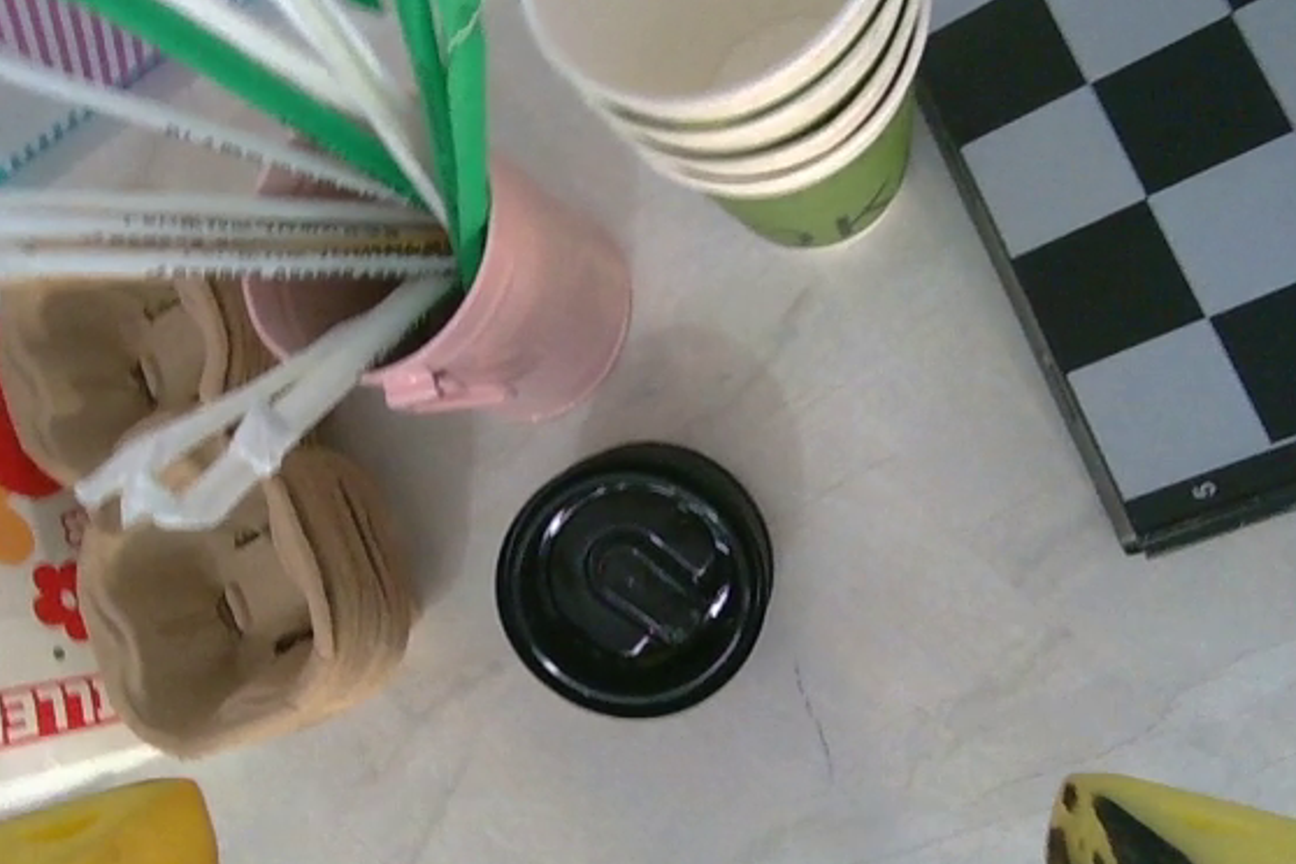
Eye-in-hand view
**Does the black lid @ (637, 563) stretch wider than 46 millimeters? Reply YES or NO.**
YES

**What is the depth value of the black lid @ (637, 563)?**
roughly 31.9 centimeters

